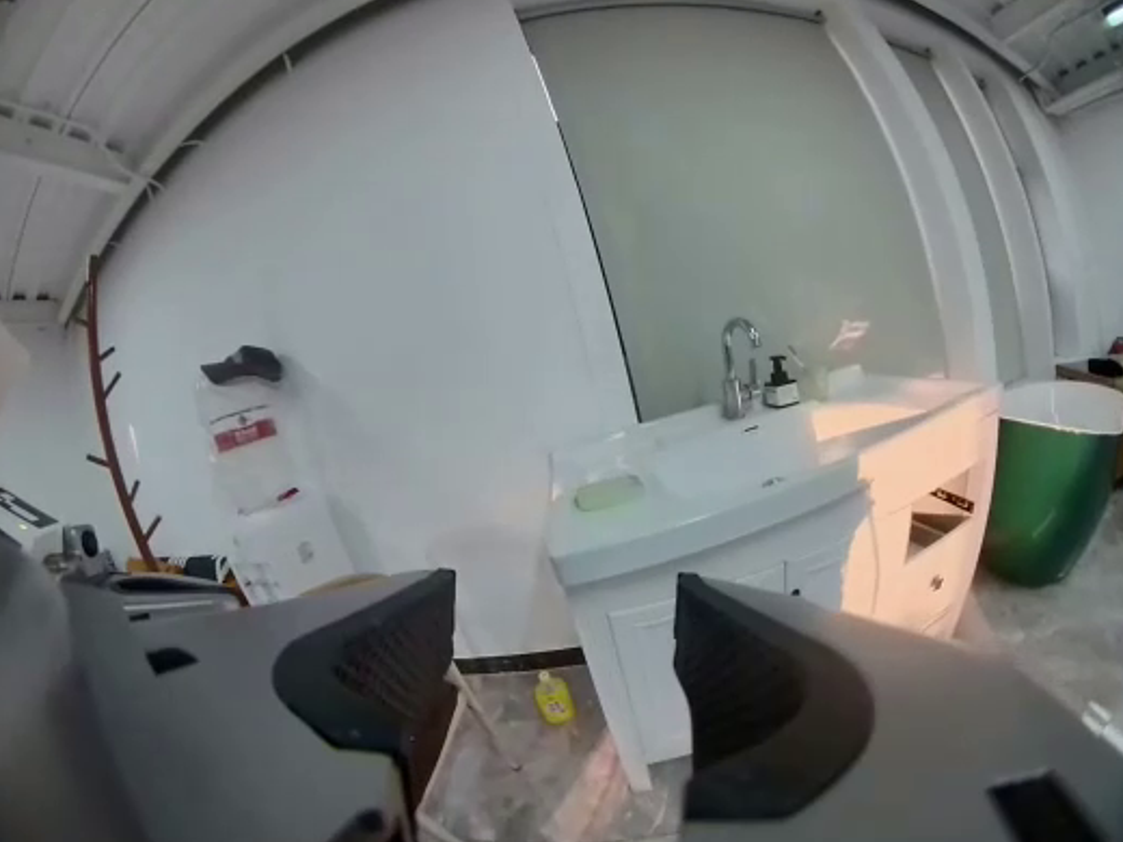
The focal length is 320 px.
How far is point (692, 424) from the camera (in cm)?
85.4
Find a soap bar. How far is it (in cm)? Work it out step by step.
Position in the image: (607, 493)
Endpoints: (573, 502), (642, 484)
Size in the image = √((642 − 573)² + (502 − 484)²) = 71 px
Physical size ≈ 13.4 cm
Distance from the camera = focal length × physical size / size in the image = 320 × 13.4 / 71 = 60.4 cm
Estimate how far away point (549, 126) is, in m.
0.795
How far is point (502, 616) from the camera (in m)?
0.994
